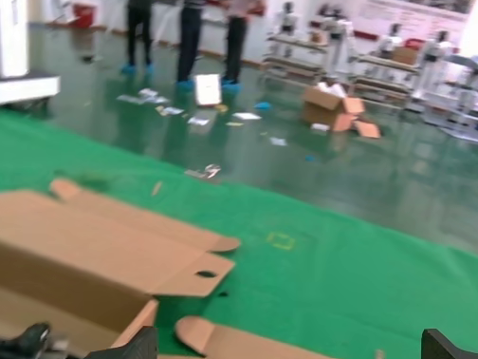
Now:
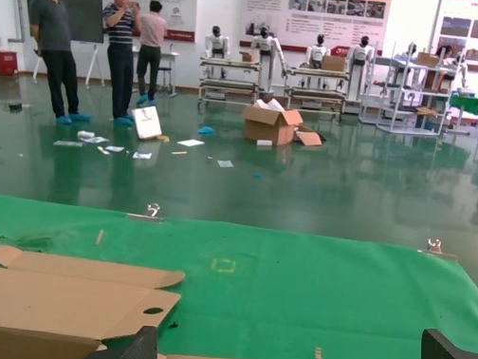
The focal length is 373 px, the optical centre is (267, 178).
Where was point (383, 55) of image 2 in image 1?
[460, 54]
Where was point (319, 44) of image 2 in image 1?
[392, 33]
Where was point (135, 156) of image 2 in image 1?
[191, 121]
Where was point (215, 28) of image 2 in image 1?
[288, 4]
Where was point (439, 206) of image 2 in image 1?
out of view
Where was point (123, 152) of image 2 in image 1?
[180, 115]
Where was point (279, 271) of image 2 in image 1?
[339, 257]
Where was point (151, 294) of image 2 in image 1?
[203, 257]
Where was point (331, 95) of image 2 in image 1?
[396, 88]
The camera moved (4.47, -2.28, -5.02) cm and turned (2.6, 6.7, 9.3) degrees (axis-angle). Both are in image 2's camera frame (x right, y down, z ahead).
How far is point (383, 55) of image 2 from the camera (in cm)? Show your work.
In image 1: (460, 54)
Lens distortion: small
With the camera's turn undone = (460, 54) rotated by (-2.6, -6.7, -9.3) degrees = (386, 54)
Parallax in x = 386 - 383 = 3 px, too small to triangulate
Estimated depth: about 559.3 cm
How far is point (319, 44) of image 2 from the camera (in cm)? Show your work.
In image 1: (392, 33)
Lens distortion: small
With the camera's turn undone = (392, 33) rotated by (-2.6, -6.7, -9.3) degrees = (321, 42)
Parallax in x = 321 - 319 = 2 px, too small to triangulate
Estimated depth: about 554.1 cm
